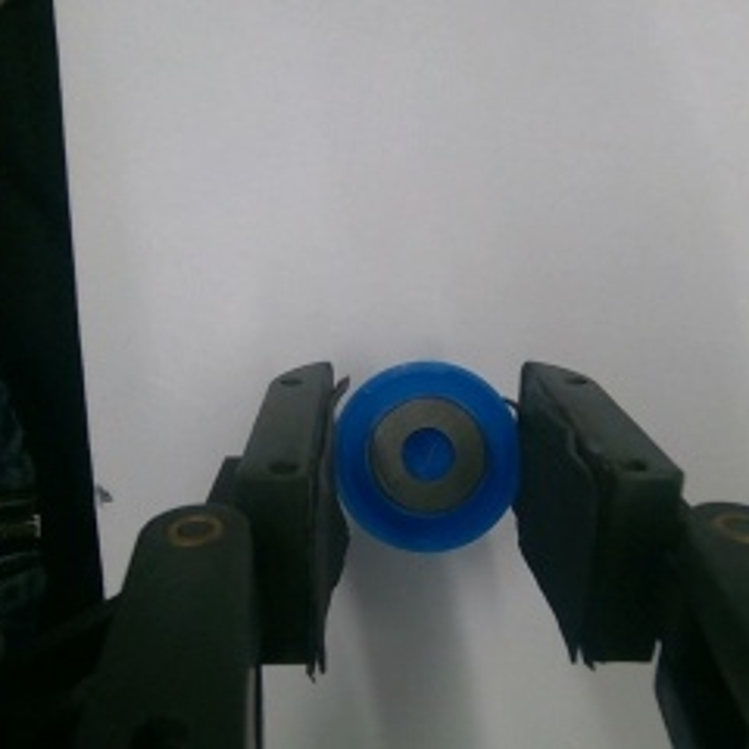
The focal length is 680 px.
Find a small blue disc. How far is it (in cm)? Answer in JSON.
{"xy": [425, 429], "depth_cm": 9.0}
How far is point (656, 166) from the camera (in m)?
0.134
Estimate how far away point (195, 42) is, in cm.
13.8
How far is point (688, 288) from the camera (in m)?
0.130
